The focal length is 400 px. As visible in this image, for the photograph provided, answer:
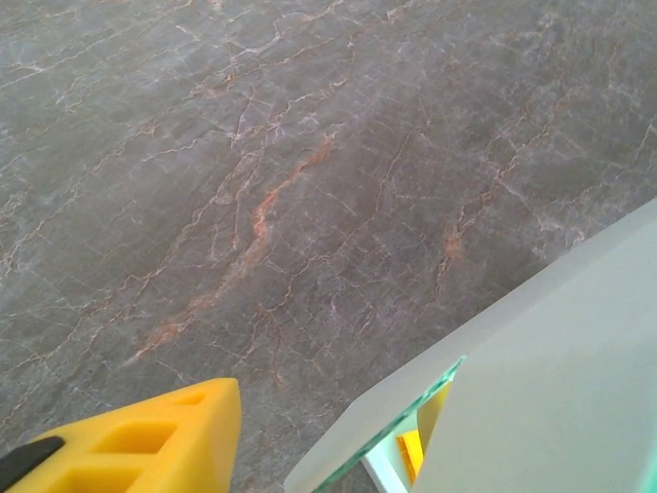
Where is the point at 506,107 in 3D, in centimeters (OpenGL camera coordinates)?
(13.3, 10.2, -29.2)

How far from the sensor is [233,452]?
0.090m

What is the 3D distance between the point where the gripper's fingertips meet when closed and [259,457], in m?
0.110

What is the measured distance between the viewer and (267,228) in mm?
231

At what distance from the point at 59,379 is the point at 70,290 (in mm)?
44

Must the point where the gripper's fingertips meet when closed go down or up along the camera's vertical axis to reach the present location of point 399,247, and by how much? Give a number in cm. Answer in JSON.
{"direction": "up", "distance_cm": 3.5}

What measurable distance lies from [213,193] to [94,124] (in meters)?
0.092

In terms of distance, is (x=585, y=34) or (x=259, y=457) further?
(x=585, y=34)

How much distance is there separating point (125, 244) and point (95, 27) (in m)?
0.183

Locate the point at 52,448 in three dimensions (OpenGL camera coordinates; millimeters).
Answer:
(-42, -31, -61)

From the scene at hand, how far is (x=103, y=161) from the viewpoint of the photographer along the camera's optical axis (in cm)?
24.1

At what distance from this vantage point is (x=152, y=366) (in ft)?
0.634

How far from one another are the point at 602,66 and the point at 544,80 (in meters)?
0.058

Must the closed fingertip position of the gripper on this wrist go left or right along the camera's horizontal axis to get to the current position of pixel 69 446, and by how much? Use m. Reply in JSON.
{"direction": "left", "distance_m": 0.040}

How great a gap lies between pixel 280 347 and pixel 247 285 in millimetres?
38

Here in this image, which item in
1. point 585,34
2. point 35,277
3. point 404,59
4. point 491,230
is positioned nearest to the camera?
point 35,277

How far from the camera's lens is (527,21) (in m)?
0.340

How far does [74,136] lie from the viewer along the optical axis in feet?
0.810

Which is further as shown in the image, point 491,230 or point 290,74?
point 290,74

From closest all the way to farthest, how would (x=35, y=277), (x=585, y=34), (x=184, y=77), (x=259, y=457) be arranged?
(x=259, y=457) → (x=35, y=277) → (x=184, y=77) → (x=585, y=34)

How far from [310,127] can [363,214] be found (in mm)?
72

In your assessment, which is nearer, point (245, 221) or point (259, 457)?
point (259, 457)

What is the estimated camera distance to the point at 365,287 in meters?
0.221

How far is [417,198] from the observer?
250mm

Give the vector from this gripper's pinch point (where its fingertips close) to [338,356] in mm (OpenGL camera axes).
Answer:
(6, -20, -110)

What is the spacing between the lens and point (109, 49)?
0.282 m

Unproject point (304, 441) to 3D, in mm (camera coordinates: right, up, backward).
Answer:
(-9, -89, -185)
